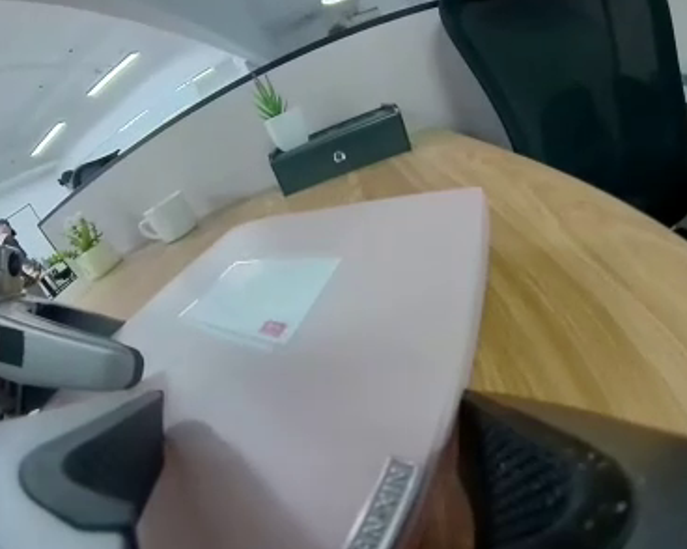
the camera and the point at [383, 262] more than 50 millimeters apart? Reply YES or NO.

YES

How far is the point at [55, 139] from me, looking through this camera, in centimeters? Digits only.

322.8

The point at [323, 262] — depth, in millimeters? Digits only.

128

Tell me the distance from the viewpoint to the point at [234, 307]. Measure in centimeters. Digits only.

12.6

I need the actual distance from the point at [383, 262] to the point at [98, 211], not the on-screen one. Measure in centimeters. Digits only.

90.0

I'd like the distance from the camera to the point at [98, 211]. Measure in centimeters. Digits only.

62.2

